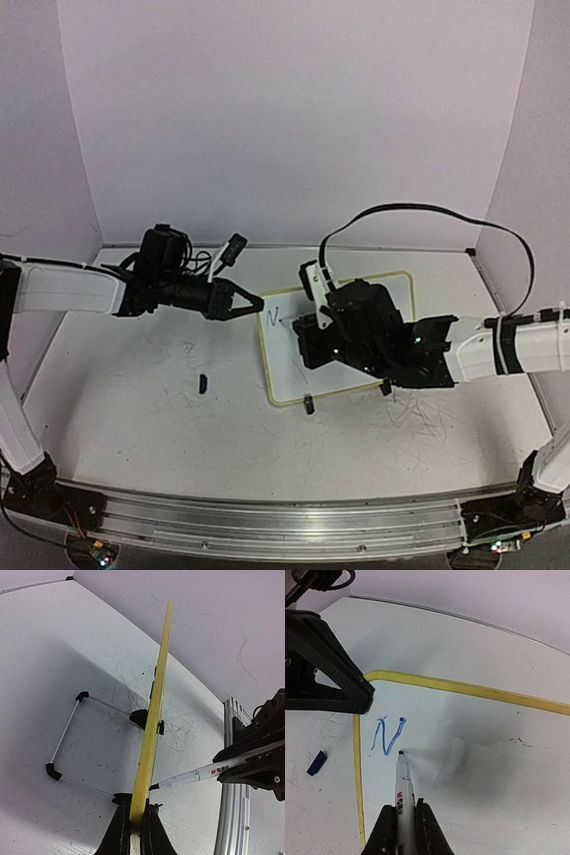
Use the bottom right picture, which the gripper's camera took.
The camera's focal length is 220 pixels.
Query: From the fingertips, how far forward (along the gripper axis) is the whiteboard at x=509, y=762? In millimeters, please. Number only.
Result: 31
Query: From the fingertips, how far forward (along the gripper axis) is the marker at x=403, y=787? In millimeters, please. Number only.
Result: 15
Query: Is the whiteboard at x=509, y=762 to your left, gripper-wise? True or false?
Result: False.
